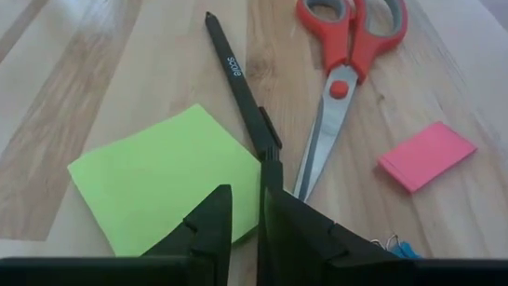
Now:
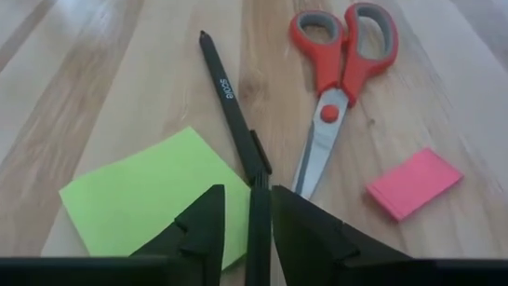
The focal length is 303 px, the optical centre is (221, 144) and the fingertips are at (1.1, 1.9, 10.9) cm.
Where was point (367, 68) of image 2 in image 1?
[375, 45]
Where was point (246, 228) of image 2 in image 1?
[257, 201]
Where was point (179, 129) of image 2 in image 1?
[186, 106]
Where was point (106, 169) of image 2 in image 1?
[115, 144]
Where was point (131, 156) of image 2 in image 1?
[139, 133]
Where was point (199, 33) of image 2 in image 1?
[205, 14]
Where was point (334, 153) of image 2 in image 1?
[344, 128]
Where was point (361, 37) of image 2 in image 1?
[369, 15]
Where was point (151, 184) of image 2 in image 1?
[160, 160]
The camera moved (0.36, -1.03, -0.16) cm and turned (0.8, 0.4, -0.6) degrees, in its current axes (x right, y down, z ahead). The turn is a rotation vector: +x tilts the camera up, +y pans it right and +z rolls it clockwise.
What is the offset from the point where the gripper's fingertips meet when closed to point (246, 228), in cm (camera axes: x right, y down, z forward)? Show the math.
In image 1: (257, 201)
Lens distortion: small
Without the rotation = (257, 201) rotated by (-0.8, -0.4, 0.6) degrees = (254, 206)
Parallax in y = 206 − 228 = -22 px
Pixels from centre = 206 − 144 = 62 px
Depth = (focal length × move down − pixels from centre × move ahead) ÷ parallax = (303 × (-1.03) − 62 × (-0.16)) ÷ (-22) = (-312.09 − (-9.92)) ÷ (-22) = -302.17 ÷ (-22) = 13.7 cm
Right of the camera = (x − centre x) × depth ÷ focal length = (246 − 221) × 13.7 ÷ 303 = 1.1 cm
Down from the camera = (y − centre y) × depth ÷ focal length = (228 − 144) × 13.7 ÷ 303 = 3.8 cm
From the fingertips = (right, down, depth) − fingertips = (1.1, 3.8, 13.7) − (1.1, 1.9, 10.9) = (0.0, 1.9, 2.8) cm
Between the fingers? no
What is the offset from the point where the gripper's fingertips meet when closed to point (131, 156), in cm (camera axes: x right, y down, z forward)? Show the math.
In image 1: (139, 133)
Lens distortion: small
Without the rotation = (139, 133) rotated by (-0.8, -0.4, 0.6) degrees = (137, 136)
Parallax in y = 136 − 156 = -20 px
Pixels from centre = 136 − 144 = -8 px
Depth = (focal length × move down − pixels from centre × move ahead) ÷ parallax = (303 × (-1.03) − (-8) × (-0.16)) ÷ (-20) = (-312.09 − 1.28) ÷ (-20) = -313.37 ÷ (-20) = 15.7 cm
Right of the camera = (x − centre x) × depth ÷ focal length = (131 − 221) × 15.7 ÷ 303 = -4.7 cm
Down from the camera = (y − centre y) × depth ÷ focal length = (156 − 144) × 15.7 ÷ 303 = 0.6 cm
From the fingertips = (right, down, depth) − fingertips = (-4.7, 0.6, 15.7) − (1.1, 1.9, 10.9) = (-5.8, -1.3, 4.8) cm
Between the fingers? no
